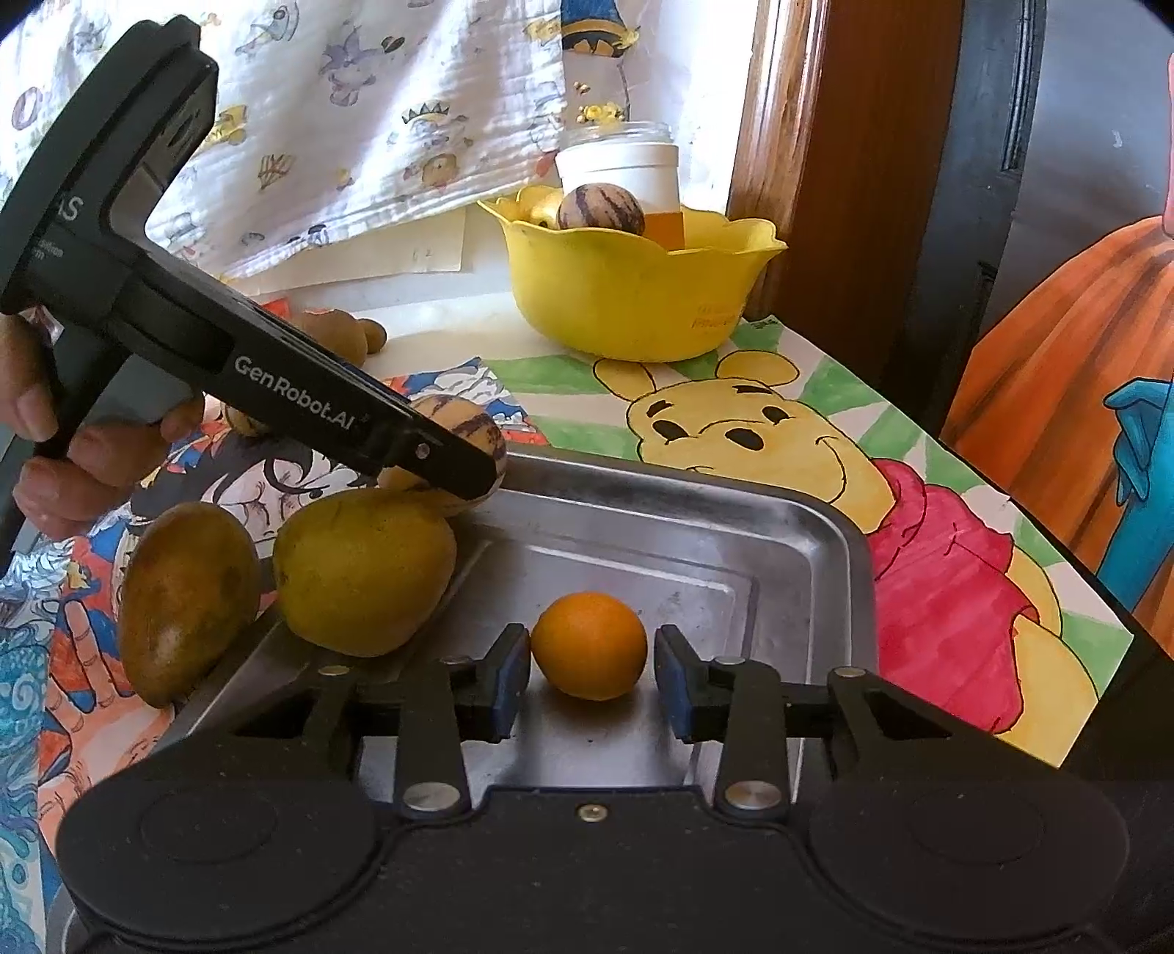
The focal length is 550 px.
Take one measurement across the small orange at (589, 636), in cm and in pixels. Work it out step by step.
Physical size ≈ 3.1 cm
Opposite edges: (589, 591), (589, 701)
Apparent size = 701 − 591 = 110 px
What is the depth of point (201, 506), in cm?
16.0
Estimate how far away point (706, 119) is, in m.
0.424
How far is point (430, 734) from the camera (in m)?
0.073
